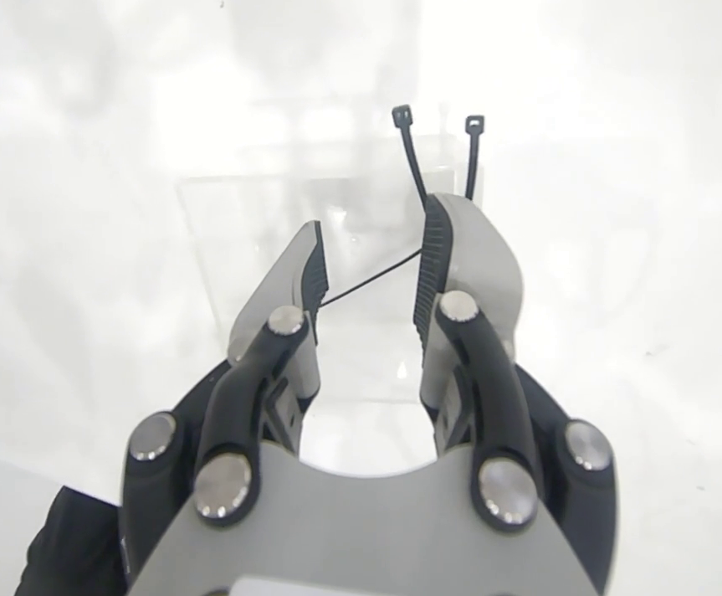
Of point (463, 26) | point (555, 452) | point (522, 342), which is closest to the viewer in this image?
point (555, 452)

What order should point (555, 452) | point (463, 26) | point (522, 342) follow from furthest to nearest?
point (522, 342) > point (463, 26) > point (555, 452)

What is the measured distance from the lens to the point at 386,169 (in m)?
0.142

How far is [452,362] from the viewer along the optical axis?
8.5 cm

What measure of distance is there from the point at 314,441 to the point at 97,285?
146 mm

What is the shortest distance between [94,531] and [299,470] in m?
1.005

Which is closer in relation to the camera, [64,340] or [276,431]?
[276,431]

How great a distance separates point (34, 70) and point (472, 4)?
168 millimetres

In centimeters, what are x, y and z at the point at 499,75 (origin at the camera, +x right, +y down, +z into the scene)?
(4.9, -7.8, 11.7)

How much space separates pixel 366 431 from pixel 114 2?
23.1 cm

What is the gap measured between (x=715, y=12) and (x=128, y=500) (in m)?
0.198

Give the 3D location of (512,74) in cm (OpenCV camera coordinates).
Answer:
(5.4, -7.8, 11.6)

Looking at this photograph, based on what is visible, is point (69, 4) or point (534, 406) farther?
point (69, 4)

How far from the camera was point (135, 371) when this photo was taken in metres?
0.222

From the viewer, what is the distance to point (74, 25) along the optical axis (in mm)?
123

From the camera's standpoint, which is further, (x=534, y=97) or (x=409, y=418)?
(x=409, y=418)

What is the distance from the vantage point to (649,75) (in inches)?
4.40

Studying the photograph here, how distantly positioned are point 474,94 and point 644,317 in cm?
12.5

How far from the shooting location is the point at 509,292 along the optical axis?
93 mm

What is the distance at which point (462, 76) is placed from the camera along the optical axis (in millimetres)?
119

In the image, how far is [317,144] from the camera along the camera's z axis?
0.455 feet

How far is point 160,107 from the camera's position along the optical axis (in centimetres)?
13.7

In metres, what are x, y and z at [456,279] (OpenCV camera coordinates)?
(0.024, -0.006, 0.094)
